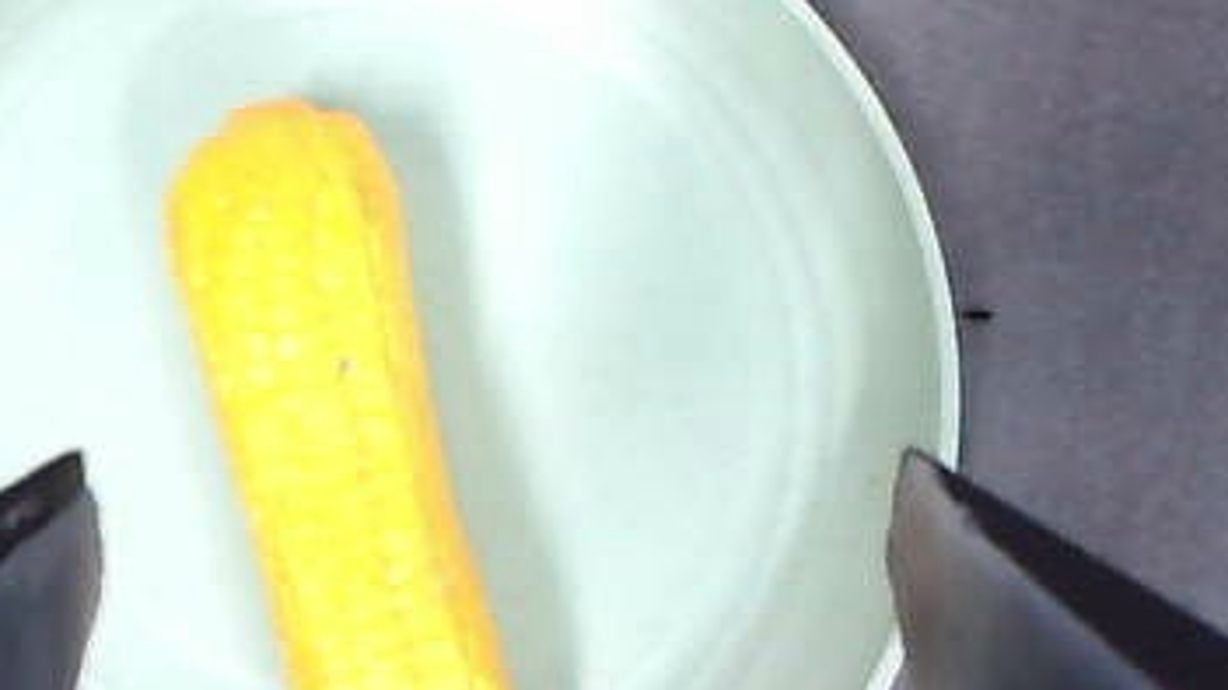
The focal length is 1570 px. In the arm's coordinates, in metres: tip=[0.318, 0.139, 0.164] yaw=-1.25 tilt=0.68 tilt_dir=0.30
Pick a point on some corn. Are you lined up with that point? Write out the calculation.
Corn: at (348, 513)
Spot straight below the gripper: (475, 588)
Gap right in the picture ≈ -0.021 m
Gap up in the picture ≈ 0.011 m
Picture right, in the arm's axes = (cos(yaw), sin(yaw)) = (cos(-1.25), sin(-1.25)) = (0.315, -0.949)
Picture up, in the arm's axes = (-sin(yaw), cos(yaw)) = (0.949, 0.315)
Move = gap right × picture right + gap up × picture up = -0.021 × (0.315, -0.949) + 0.011 × (0.949, 0.315) = (0.004, 0.023) m
Target = tip + move = (0.318, 0.139) + (0.004, 0.023) = (0.322, 0.162) m
Length of the move = √(0.004² + 0.023²) = 0.023 m
Lined up (within 0.02 m)? 0.023 ≥ 0.02, so no
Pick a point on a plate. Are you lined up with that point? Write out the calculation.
Plate: at (715, 232)
Spot straight below the gripper: (475, 588)
Gap right in the picture ≈ 0.044 m
Gap up in the picture ≈ 0.065 m
Picture right, in the arm's axes = (cos(yaw), sin(yaw)) = (cos(-1.25), sin(-1.25)) = (0.315, -0.949)
Picture up, in the arm's axes = (-sin(yaw), cos(yaw)) = (0.949, 0.315)
Move = gap right × picture right + gap up × picture up = 0.044 × (0.315, -0.949) + 0.065 × (0.949, 0.315) = (0.076, -0.021) m
Target = tip + move = (0.318, 0.139) + (0.076, -0.021) = (0.394, 0.118) m
Length of the move = √(0.076² + (-0.021)²) = 0.079 m
Lined up (within 0.02 m)? 0.079 ≥ 0.02, so no
